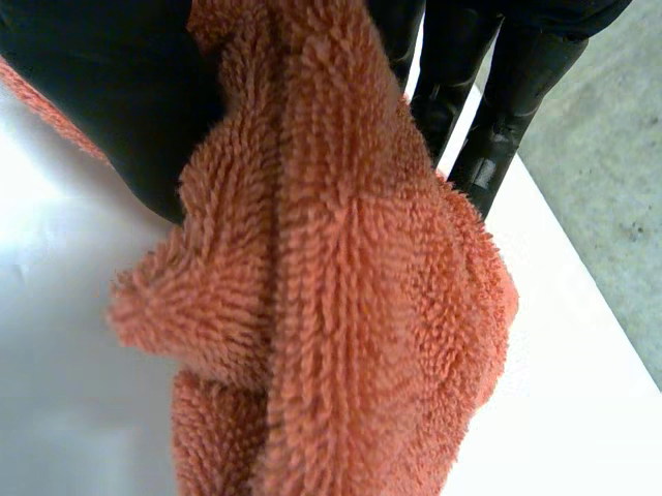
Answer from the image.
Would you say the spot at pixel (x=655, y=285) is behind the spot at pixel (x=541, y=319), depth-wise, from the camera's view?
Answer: yes
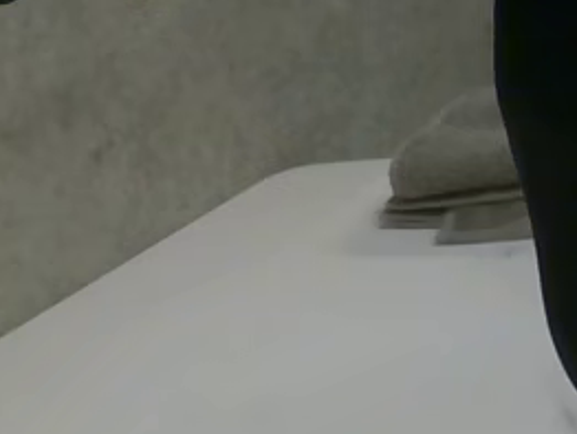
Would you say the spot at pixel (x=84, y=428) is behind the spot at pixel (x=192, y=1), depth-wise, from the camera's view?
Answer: no
